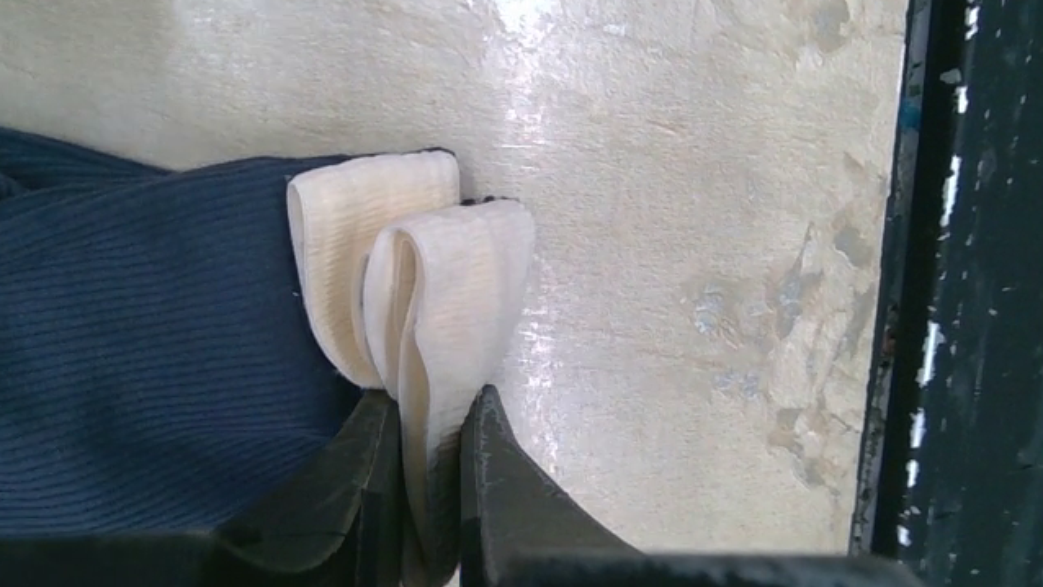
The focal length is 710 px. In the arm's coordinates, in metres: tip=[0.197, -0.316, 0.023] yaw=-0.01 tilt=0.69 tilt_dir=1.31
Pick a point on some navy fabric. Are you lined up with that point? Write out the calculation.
Navy fabric: pixel (54, 375)
Where the gripper would land if lowered straight down: (440, 396)
Error right in the picture: about -0.072 m
Error up in the picture: about 0.010 m
Picture right, in the arm's axes = (cos(yaw), sin(yaw)) = (cos(-0.01), sin(-0.01)) = (1.000, -0.010)
Picture up, in the arm's axes = (-sin(yaw), cos(yaw)) = (0.010, 1.000)
Move = error right * picture right + error up * picture up = -0.072 * (1.000, -0.010) + 0.010 * (0.010, 1.000) = (-0.072, 0.011) m
Goal = tip + move = (0.197, -0.316) + (-0.072, 0.011) = (0.125, -0.305) m
Length of the move = sqrt((-0.072)^2 + 0.011^2) = 0.073 m
Lined up (within 0.02 m)? 0.073 >= 0.02, so no
